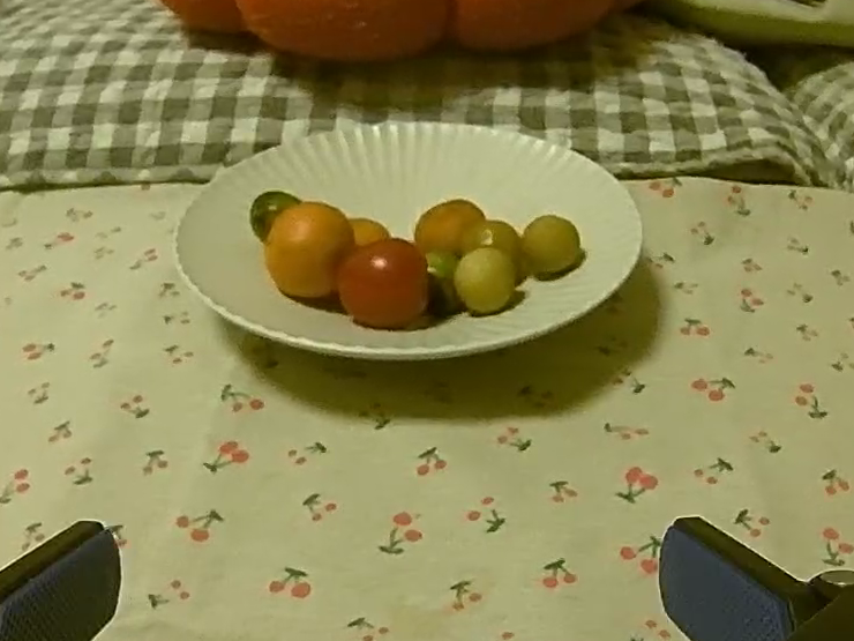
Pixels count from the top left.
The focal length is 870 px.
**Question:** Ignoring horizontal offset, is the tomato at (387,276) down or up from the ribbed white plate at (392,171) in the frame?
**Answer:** down

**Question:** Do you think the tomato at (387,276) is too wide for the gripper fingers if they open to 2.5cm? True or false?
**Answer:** true

